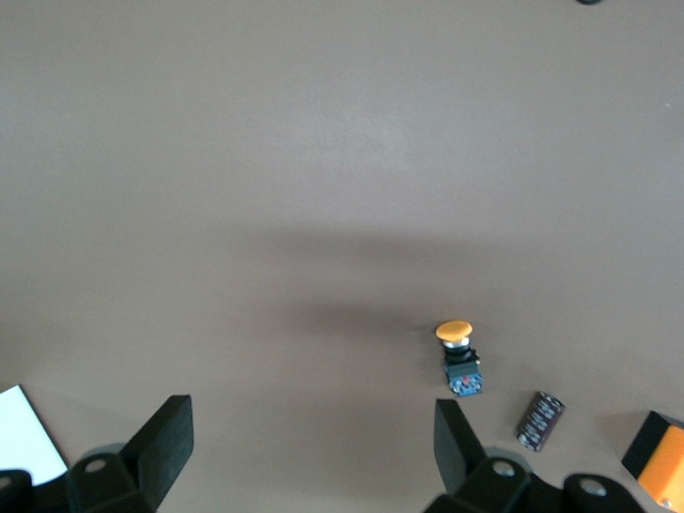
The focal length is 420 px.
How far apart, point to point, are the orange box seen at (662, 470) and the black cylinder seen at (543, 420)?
Around 126 mm.
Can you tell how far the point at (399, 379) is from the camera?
About 492 mm.
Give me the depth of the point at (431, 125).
Maybe 438 mm.
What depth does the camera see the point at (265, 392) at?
Roughly 507 mm.
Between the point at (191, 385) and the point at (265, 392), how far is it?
Around 93 mm.
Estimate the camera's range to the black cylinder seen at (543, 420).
About 462 mm from the camera.
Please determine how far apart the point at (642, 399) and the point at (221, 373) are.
~499 mm
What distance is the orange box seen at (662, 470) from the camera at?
439 mm.
